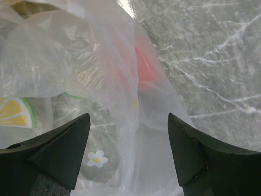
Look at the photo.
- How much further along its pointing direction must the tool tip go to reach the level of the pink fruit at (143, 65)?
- 12.5 cm.
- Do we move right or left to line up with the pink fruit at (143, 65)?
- Right.
